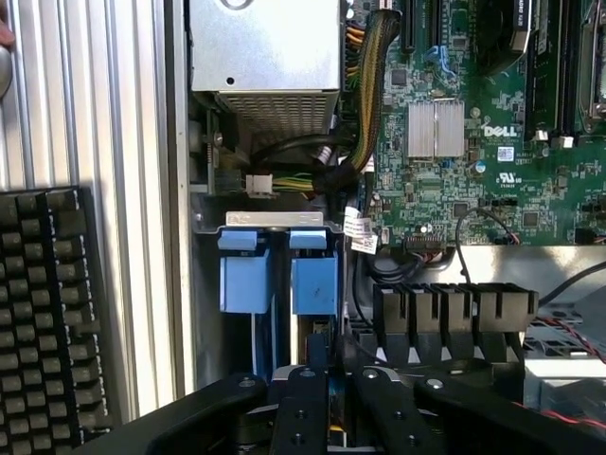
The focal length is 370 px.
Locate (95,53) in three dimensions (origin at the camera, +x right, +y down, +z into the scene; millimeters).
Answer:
(-182, -156, 323)

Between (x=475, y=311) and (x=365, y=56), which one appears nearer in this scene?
(x=365, y=56)

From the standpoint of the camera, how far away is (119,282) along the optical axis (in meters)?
0.34

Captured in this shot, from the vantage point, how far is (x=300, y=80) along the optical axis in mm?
156

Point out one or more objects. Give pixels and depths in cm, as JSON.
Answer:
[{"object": "blue carriers", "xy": [276, 282], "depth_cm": 20.1}, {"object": "disk", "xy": [313, 286], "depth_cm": 17.1}]

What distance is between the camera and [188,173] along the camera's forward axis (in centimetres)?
16.0

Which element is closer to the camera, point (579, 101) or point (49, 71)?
point (579, 101)

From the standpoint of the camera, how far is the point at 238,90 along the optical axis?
157 mm

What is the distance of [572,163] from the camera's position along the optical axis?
0.30 m

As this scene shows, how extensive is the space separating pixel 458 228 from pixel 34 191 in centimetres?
34.6

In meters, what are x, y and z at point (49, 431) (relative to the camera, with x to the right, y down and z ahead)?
(-0.216, 0.171, 0.315)

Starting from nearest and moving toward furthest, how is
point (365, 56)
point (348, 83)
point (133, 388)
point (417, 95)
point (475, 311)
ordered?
point (365, 56) < point (475, 311) < point (348, 83) < point (417, 95) < point (133, 388)

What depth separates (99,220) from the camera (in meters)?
0.33

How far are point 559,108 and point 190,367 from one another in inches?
12.21

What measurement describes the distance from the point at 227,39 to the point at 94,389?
0.30m

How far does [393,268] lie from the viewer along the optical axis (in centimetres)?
31.6

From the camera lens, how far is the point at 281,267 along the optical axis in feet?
0.67

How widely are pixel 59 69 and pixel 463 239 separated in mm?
379
